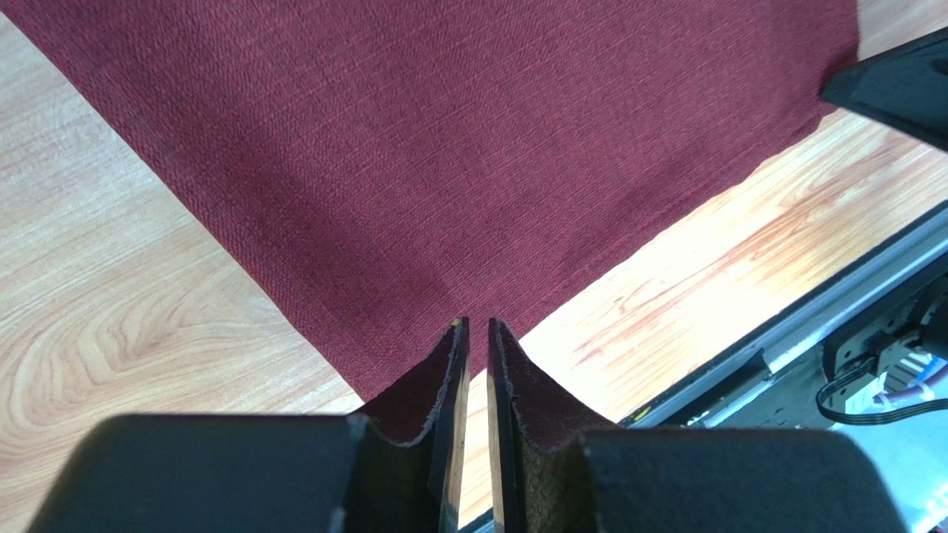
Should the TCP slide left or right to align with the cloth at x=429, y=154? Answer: left
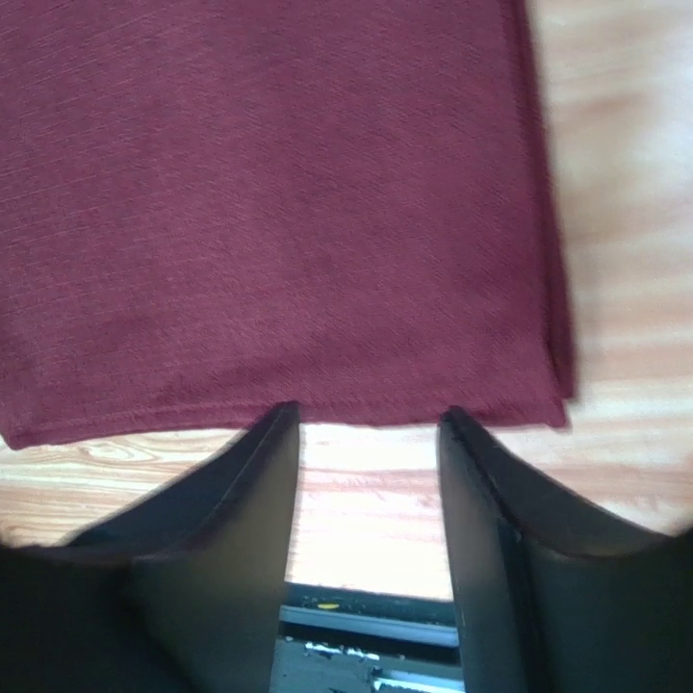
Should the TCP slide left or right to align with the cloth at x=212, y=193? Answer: left
